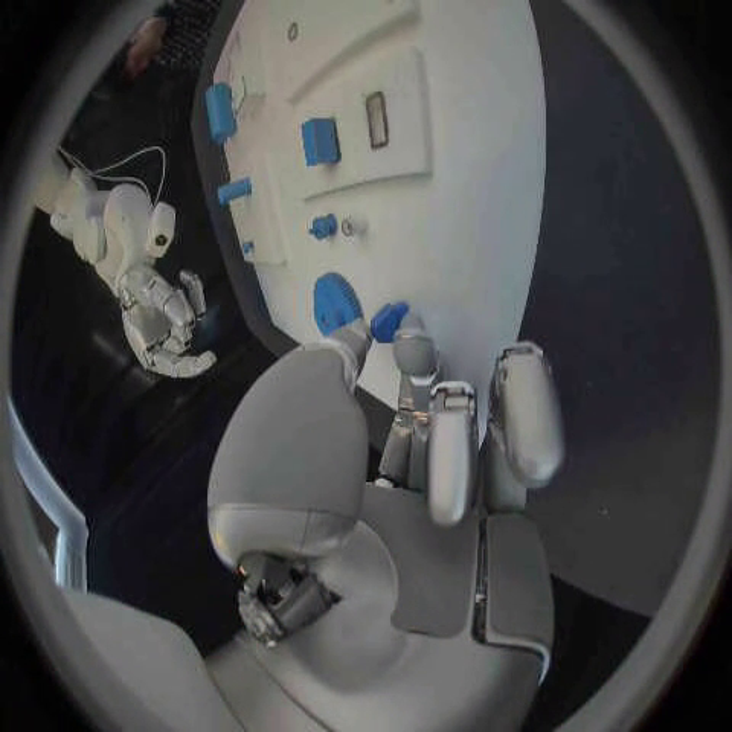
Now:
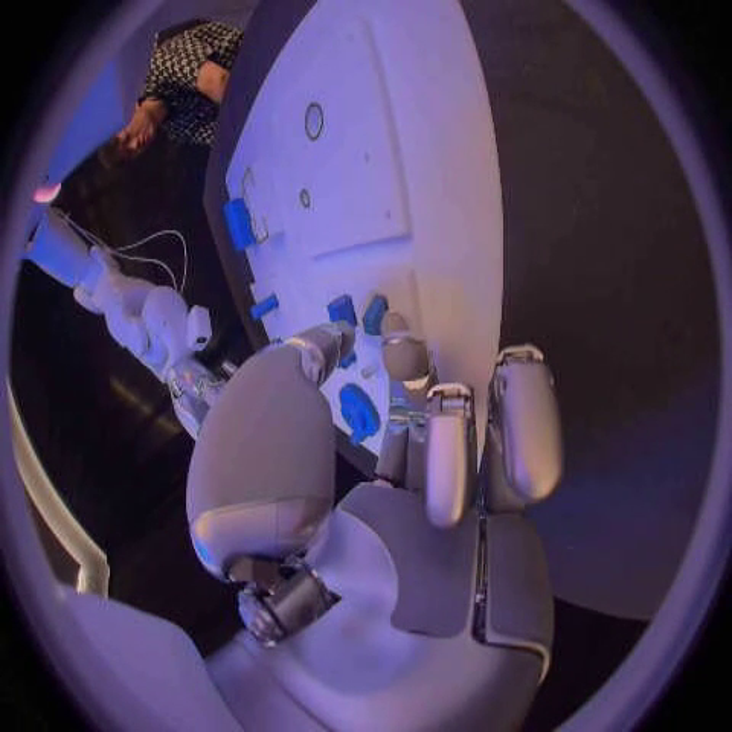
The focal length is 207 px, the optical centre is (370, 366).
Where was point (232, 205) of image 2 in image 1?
[215, 89]
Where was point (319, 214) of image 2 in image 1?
[307, 43]
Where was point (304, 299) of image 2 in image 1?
[279, 167]
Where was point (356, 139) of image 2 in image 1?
out of view
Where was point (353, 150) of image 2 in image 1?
out of view
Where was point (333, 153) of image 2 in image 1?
out of view
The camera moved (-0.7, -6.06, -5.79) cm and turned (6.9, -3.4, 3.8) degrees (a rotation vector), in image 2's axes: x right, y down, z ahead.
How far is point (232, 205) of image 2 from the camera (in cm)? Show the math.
Match in image 1: (215, 89)
Lens distortion: too large to triangulate
Depth: about 21.2 cm
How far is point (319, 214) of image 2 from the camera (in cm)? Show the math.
Match in image 1: (307, 43)
Lens distortion: too large to triangulate
Depth: about 14.4 cm
